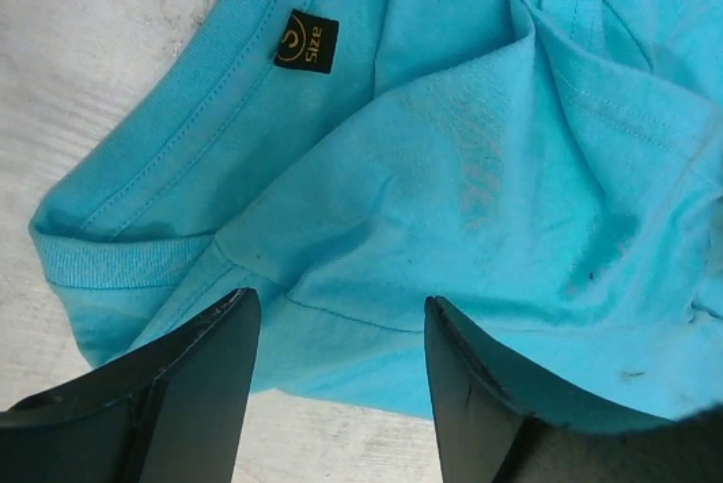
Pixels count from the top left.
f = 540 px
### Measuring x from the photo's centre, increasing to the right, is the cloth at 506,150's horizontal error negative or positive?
positive

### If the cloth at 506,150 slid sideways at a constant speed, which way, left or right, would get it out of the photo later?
left

